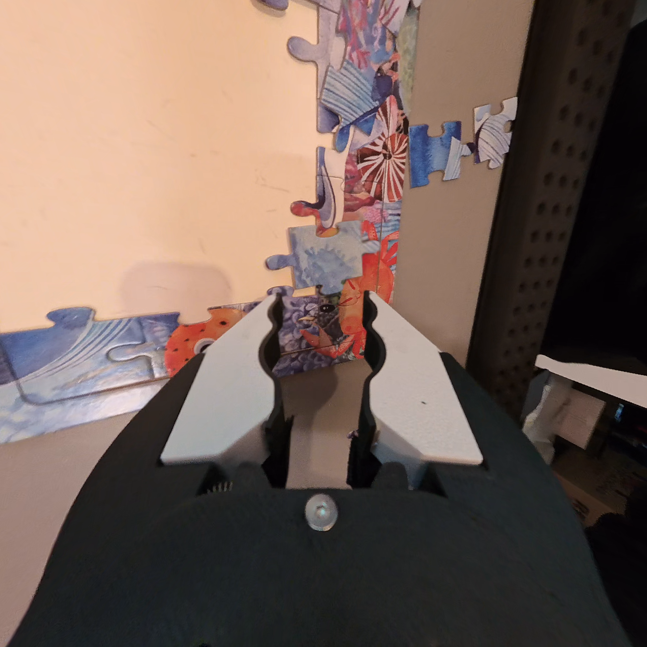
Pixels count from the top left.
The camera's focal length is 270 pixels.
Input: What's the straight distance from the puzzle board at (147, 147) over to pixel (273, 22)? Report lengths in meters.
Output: 0.078
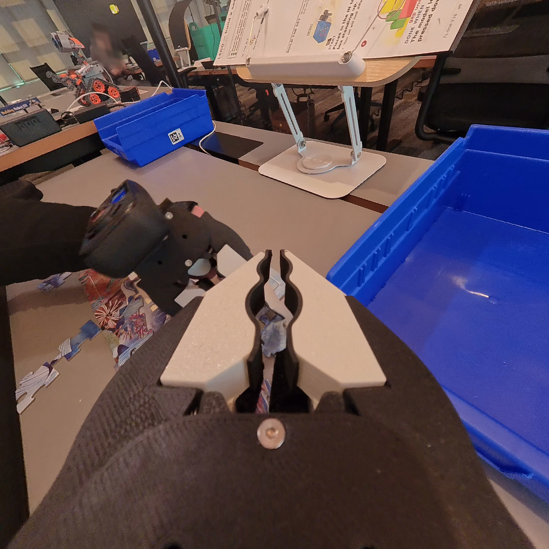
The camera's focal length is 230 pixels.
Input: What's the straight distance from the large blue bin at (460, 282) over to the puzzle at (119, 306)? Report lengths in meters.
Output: 0.433
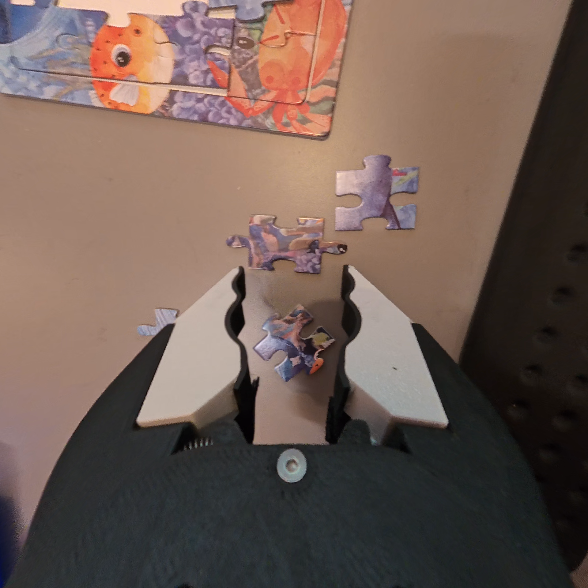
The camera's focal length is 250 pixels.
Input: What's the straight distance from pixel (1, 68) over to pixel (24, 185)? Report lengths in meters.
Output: 0.069
